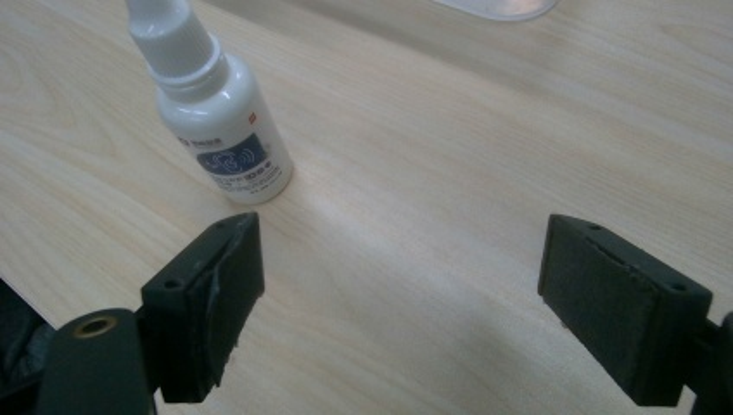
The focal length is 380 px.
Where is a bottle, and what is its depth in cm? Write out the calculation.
Pixel: (216, 108)
Edges: (161, 116), (251, 76)
Apparent span = √((251 − 161)² + (116 − 76)²) = 98 px
True span ≈ 2.7 cm
Depth = focal length × true span ÷ apparent span = 380 × 2.7 ÷ 98 = 10.5 cm
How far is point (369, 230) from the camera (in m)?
0.14
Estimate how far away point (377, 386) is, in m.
0.12
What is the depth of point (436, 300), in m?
0.13
